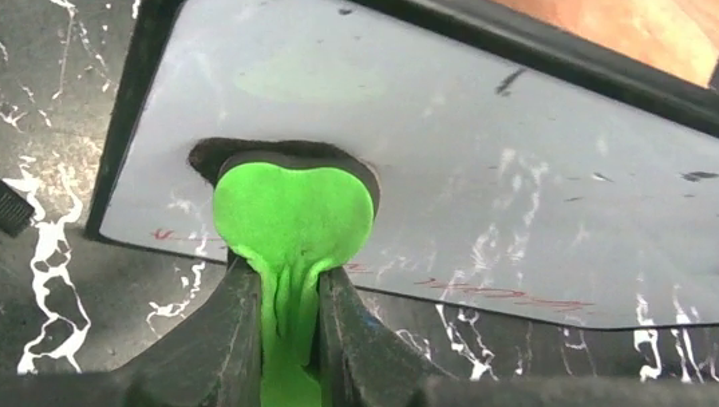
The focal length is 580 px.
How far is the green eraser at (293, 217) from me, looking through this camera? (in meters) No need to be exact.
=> 0.12
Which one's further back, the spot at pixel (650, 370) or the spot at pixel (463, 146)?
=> spot at pixel (650, 370)
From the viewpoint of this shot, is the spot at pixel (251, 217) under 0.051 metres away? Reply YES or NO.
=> NO
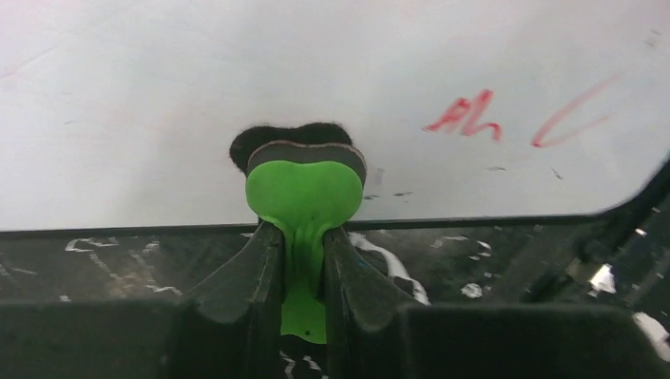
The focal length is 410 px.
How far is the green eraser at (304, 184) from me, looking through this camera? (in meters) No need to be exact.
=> 0.12
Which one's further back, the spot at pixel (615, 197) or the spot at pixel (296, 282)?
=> spot at pixel (615, 197)
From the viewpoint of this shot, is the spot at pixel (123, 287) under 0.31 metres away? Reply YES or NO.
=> YES
